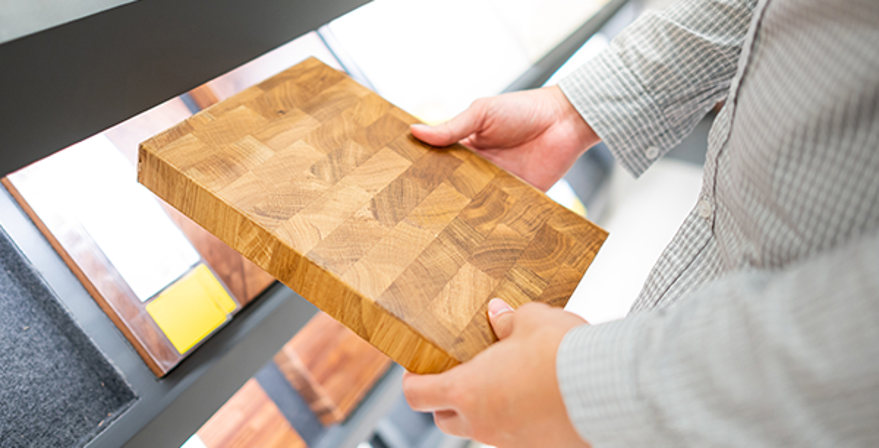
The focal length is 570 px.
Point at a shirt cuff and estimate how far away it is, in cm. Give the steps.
Location: (620, 112)
Edges: (583, 66), (657, 158)
Size in the image = √((657 - 583)² + (158 - 66)²) = 118 px
Physical size ≈ 10.9 cm
Depth = focal length × physical size / size in the image = 570 × 10.9 / 118 = 52.7 cm
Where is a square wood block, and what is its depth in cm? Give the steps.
Location: (371, 213)
Edges: (160, 133), (569, 296)
Size in the image = √((569 - 160)² + (296 - 133)²) = 440 px
Physical size ≈ 28.8 cm
Depth = focal length × physical size / size in the image = 570 × 28.8 / 440 = 37.3 cm
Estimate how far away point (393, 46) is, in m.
0.625
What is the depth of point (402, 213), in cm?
38.0
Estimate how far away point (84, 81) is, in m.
0.330
